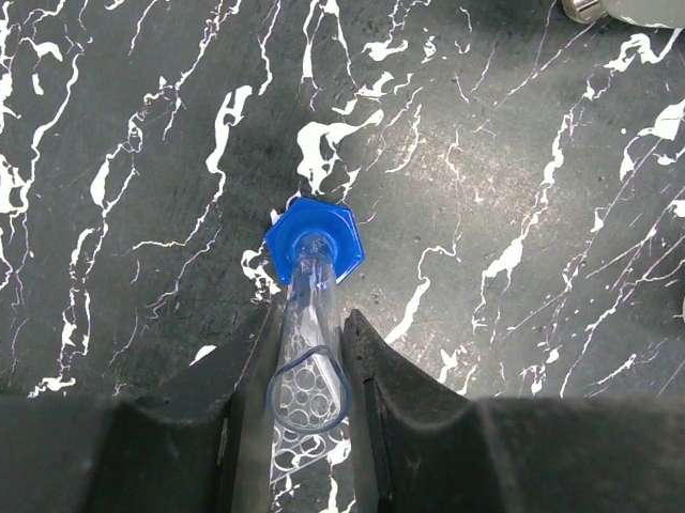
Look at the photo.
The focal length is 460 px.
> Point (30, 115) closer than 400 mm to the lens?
Yes.
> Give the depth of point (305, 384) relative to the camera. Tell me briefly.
Estimated at 109 mm.
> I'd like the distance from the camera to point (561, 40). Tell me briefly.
That's 246 mm.
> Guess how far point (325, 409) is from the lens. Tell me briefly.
About 108 mm.
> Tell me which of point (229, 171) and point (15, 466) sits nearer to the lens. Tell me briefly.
Point (15, 466), I think.
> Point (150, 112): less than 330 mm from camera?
Yes.
